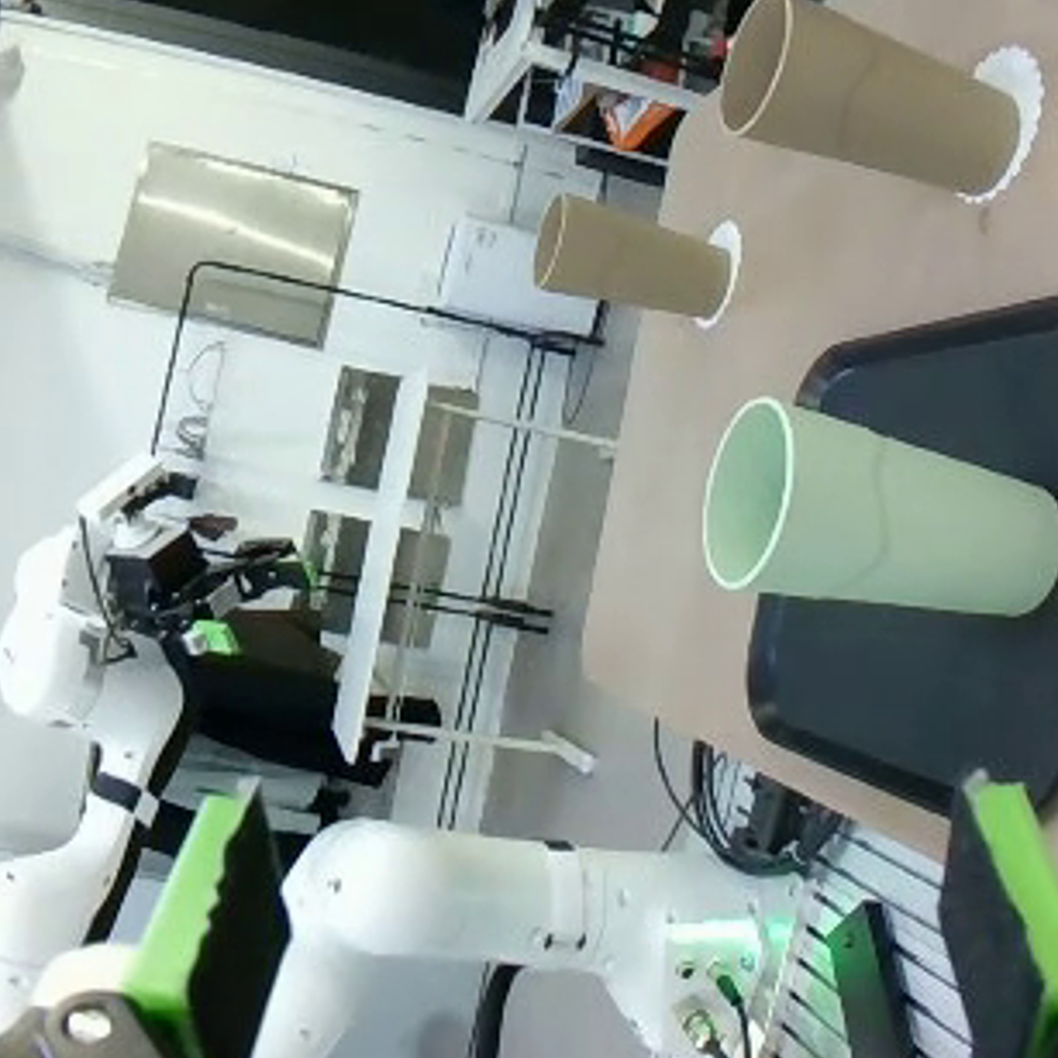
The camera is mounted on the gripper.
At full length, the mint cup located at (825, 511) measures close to 17.4cm.
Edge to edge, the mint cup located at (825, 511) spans 7.2cm.
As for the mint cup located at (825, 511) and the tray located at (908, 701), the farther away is the tray.
